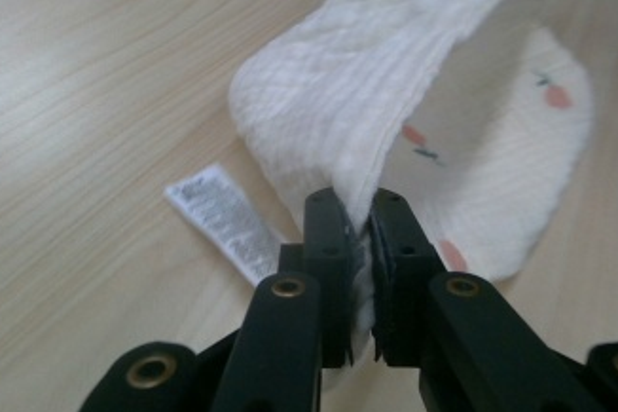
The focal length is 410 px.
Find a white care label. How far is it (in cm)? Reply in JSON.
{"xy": [207, 198], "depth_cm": 18.5}
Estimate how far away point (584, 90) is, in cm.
26.2
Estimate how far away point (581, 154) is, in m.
0.229
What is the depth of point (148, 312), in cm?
15.4
